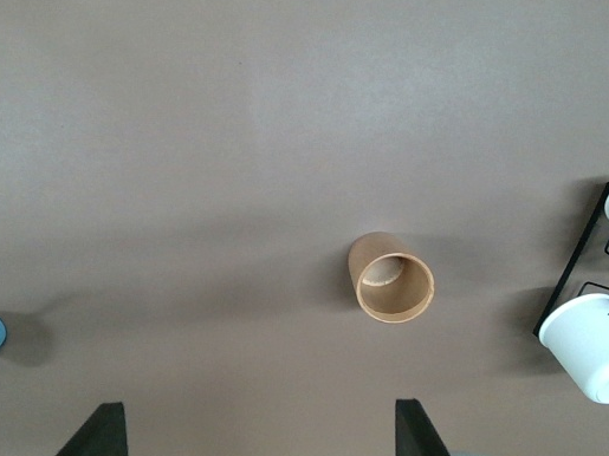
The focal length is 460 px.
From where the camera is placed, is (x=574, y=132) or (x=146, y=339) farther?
(x=146, y=339)

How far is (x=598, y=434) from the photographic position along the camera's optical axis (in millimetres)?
661

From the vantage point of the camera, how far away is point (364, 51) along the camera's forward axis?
57.1 centimetres

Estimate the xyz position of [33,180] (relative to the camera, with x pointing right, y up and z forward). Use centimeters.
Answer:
(-36.1, 6.4, 59.8)

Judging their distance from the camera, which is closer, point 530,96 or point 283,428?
point 530,96

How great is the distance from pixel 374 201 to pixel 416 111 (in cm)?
12.5

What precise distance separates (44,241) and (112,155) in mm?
156

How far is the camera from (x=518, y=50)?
57.0 centimetres

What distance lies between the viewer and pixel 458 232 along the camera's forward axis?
0.61 metres

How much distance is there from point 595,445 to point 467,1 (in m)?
0.64

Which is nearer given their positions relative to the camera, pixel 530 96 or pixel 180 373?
pixel 530 96

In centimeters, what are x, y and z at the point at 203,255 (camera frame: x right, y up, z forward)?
(-13.6, -3.8, 61.6)

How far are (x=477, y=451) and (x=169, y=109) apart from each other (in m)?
0.65

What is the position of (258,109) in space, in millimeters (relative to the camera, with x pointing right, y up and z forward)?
(-59, 151, 583)

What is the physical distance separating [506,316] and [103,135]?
1.941ft

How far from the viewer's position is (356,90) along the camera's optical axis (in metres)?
0.58

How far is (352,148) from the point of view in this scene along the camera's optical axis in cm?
59.2

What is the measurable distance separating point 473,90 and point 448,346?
0.34m

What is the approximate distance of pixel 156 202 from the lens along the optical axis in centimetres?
60.3

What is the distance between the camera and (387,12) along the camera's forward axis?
563 mm

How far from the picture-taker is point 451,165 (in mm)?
596
